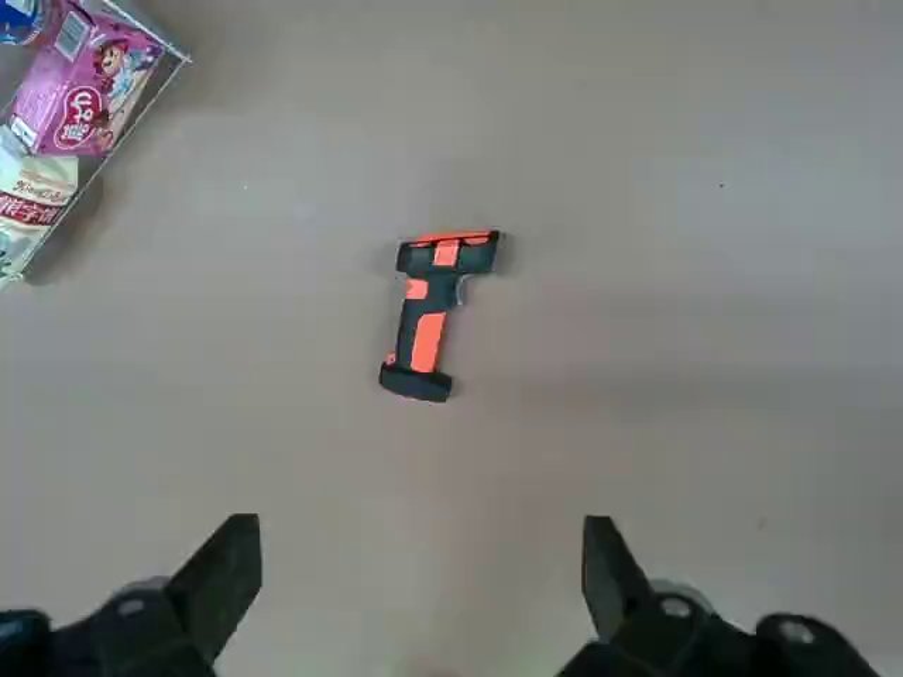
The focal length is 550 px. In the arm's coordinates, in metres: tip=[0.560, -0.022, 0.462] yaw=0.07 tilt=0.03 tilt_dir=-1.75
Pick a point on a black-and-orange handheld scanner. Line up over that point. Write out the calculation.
Black-and-orange handheld scanner: pixel (433, 261)
Spot straight below the gripper: (457, 326)
Gap right in the picture ≈ -0.022 m
Gap up in the picture ≈ 0.072 m
Picture right, in the arm's axes = (cos(yaw), sin(yaw)) = (cos(0.07), sin(0.07)) = (0.998, 0.070)
Picture up, in the arm's axes = (-sin(yaw), cos(yaw)) = (-0.070, 0.998)
Move = gap right × picture right + gap up × picture up = -0.022 × (0.998, 0.070) + 0.072 × (-0.070, 0.998) = (-0.027, 0.070) m
Goal = tip + move = (0.560, -0.022) + (-0.027, 0.070) = (0.533, 0.048) m
Distance to move = √((-0.027)² + 0.070²) = 0.075 m
Lined up already (within 0.02 m)? 0.075 ≥ 0.02, so no
